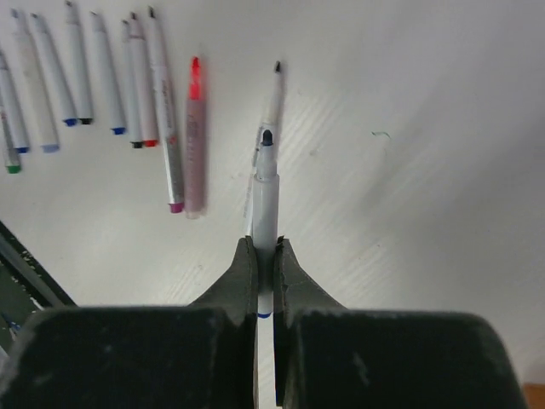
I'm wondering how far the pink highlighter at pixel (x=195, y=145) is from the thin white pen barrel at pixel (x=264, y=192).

Around 12.1 centimetres

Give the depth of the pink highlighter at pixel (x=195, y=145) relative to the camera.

Around 21.8 centimetres

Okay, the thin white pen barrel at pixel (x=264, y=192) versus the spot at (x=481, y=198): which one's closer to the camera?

The thin white pen barrel at pixel (x=264, y=192)

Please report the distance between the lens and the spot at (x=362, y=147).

Around 18.3 centimetres

